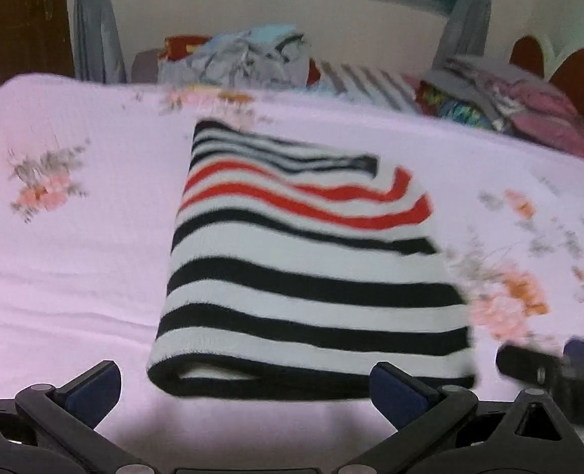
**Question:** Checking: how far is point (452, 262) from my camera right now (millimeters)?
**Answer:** 361 millimeters.

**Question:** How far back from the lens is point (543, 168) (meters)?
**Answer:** 0.575 meters.

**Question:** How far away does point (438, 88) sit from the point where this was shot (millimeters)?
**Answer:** 1381 millimeters.

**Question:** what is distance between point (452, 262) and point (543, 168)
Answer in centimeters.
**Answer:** 40.0 centimeters.

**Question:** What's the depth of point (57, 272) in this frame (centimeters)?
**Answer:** 26.5 centimeters.

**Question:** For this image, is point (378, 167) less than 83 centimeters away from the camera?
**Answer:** Yep.

